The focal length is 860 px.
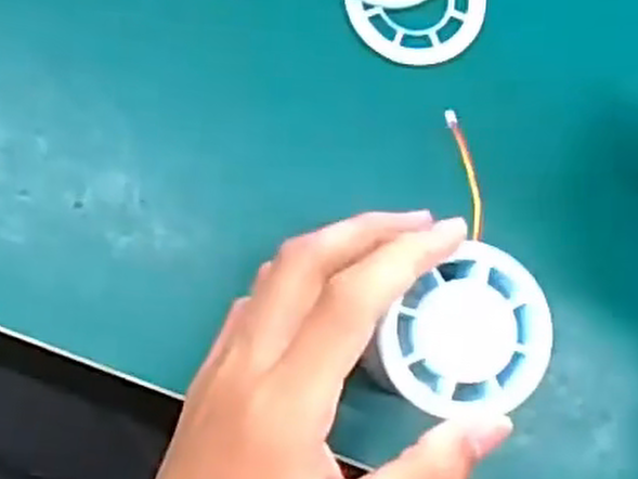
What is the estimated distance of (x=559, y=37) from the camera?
0.37 m

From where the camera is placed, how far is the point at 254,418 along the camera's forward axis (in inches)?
10.19

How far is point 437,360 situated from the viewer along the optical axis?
0.29 meters

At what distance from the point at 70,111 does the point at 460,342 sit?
0.17 metres

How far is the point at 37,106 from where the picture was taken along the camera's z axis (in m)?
0.33

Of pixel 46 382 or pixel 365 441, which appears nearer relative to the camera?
pixel 365 441

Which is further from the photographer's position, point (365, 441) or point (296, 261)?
point (365, 441)

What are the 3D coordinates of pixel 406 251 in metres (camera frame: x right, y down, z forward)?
(0.027, 0.004, 0.274)

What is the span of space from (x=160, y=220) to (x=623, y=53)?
211 millimetres

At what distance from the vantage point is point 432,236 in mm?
279

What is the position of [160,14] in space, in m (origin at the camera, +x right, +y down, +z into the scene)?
(-0.064, -0.091, 0.340)

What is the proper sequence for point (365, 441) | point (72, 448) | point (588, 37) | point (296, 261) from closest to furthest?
point (296, 261) < point (365, 441) < point (588, 37) < point (72, 448)

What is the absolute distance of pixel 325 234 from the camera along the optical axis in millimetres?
297

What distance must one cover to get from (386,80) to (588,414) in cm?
15.4

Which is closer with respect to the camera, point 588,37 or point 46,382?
point 588,37

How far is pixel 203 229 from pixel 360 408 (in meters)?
0.09

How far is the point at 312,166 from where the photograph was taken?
352mm

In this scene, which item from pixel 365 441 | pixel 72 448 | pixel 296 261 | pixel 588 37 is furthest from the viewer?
pixel 72 448

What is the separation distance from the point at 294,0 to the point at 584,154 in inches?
5.45

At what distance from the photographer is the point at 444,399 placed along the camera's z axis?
11.23 inches

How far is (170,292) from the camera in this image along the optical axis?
333mm

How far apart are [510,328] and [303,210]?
10.0 cm

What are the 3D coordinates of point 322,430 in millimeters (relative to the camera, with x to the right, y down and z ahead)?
(0, 57, 263)
